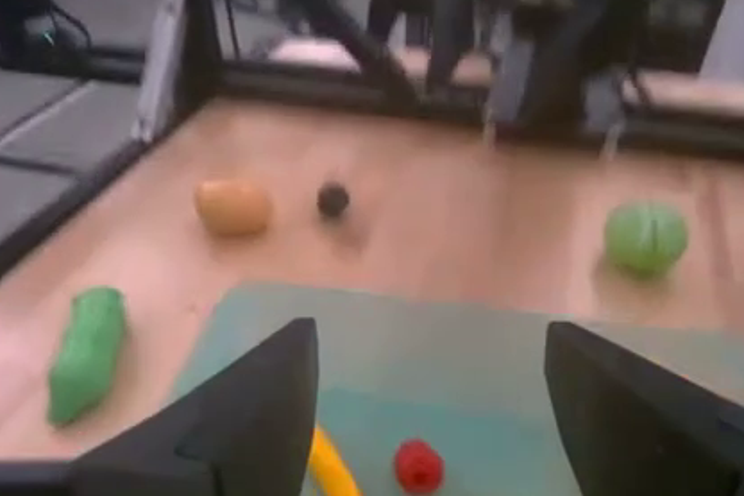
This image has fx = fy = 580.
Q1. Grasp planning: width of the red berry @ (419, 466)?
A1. 0.9 inches

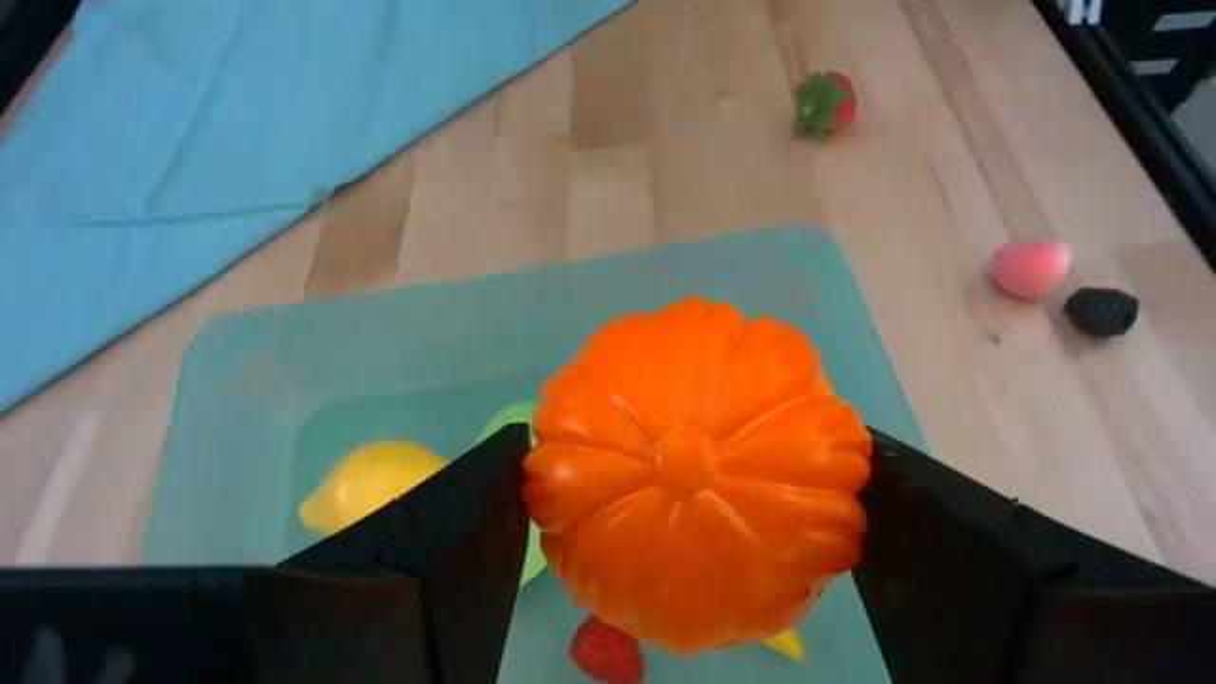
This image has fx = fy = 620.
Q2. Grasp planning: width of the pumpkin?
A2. 1.6 inches

